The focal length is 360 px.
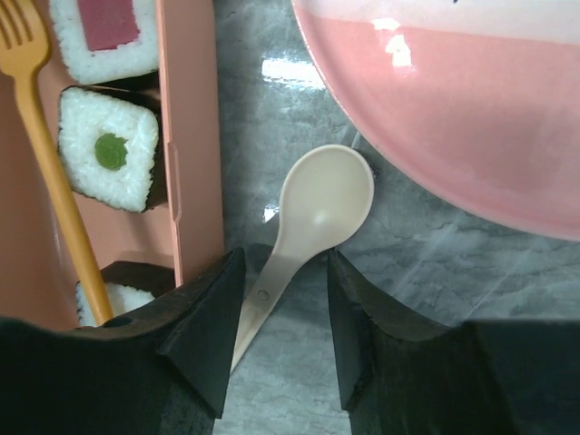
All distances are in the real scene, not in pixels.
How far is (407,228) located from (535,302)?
0.184 ft

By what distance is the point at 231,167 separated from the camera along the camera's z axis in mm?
152

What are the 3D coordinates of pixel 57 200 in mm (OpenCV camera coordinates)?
(-88, -7, 136)

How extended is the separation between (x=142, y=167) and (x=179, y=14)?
0.053m

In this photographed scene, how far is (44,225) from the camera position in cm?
17.4

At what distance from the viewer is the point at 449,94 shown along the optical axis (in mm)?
118

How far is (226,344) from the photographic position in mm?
113

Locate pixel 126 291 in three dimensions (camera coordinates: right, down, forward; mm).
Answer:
(-67, 31, 148)

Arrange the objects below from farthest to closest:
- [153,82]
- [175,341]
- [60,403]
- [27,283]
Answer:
[27,283], [153,82], [175,341], [60,403]

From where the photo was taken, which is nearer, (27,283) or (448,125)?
(448,125)

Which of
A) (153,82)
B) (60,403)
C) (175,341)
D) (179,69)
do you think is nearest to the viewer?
(60,403)

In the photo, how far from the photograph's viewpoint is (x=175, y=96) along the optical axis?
4.29 inches

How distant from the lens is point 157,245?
0.542 ft

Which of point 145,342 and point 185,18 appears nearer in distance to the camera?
point 145,342

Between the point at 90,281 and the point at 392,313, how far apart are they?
0.387ft

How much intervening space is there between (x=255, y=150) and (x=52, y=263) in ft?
0.394

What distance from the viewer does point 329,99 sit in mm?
135

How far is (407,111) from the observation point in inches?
4.81

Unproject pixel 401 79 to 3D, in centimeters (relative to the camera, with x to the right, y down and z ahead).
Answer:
(3.8, -4.7, 12.0)

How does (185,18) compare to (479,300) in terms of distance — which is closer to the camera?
(185,18)

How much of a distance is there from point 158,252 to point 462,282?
0.433 ft

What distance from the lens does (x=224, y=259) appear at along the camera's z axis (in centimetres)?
13.3

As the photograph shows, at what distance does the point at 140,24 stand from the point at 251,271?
0.342 ft
